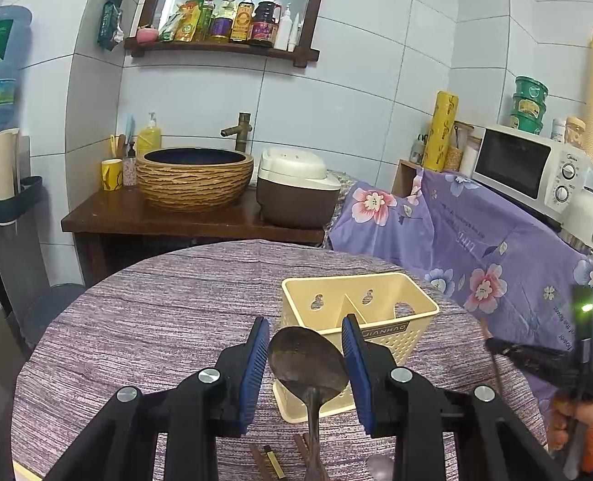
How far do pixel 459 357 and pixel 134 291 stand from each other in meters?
0.561

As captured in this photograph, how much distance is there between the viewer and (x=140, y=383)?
26.8 cm

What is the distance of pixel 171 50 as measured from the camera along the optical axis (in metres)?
0.846

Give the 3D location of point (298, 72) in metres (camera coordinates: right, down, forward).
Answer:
(0.003, -0.688, 1.001)

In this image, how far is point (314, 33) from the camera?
3.051 ft

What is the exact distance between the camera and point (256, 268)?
0.549m

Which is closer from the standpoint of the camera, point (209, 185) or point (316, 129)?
point (209, 185)

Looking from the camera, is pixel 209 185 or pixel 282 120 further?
pixel 282 120

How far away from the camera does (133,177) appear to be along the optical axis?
0.896 metres

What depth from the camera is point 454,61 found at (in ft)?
3.427

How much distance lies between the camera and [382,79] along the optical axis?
1.070 metres

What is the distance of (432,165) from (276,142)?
2.186 feet

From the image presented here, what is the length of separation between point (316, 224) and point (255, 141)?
0.527m

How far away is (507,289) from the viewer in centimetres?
61.2

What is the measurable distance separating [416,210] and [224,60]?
3.038 ft

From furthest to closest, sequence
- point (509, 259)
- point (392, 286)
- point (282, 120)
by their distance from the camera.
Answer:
point (282, 120), point (509, 259), point (392, 286)

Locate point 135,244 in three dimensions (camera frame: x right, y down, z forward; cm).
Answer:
(-53.7, 0.8, 82.4)
